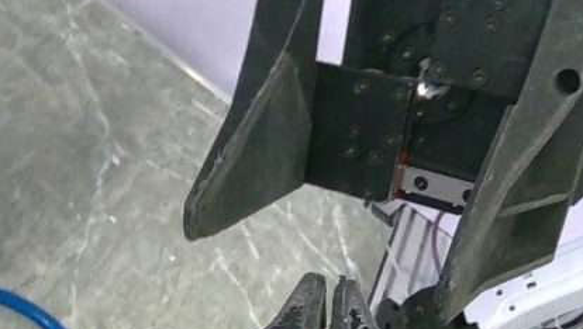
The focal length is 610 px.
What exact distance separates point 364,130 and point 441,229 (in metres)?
0.686

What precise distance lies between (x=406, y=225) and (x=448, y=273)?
2.306 ft

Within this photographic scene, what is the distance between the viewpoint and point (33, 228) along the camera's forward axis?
55.8 centimetres

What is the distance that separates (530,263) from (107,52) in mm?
656

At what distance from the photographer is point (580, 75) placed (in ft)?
0.574

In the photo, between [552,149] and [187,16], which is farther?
[187,16]

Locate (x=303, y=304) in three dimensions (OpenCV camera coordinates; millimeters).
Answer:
(2, 27, 118)

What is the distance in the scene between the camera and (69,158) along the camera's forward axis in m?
0.628

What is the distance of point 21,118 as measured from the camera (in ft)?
2.065

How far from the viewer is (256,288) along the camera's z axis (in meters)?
0.638

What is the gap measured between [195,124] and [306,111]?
53.7 cm

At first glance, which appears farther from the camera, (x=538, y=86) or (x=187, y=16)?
(x=187, y=16)

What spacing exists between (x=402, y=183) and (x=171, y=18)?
66.8 cm

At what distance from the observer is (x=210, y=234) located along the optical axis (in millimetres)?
189

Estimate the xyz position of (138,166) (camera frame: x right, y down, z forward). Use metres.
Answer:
(-0.159, 0.004, 0.665)

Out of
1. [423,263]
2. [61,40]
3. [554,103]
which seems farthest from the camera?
[423,263]

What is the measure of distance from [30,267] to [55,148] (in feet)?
0.460

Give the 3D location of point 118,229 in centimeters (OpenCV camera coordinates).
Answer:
(-16.4, 6.4, 60.2)

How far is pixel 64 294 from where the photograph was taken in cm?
53.1

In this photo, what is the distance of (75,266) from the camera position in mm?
554

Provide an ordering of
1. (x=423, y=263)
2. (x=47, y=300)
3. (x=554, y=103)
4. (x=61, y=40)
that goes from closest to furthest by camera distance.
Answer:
(x=554, y=103), (x=47, y=300), (x=61, y=40), (x=423, y=263)

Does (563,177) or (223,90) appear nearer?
(563,177)

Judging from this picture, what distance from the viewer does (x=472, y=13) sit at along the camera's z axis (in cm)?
20.9
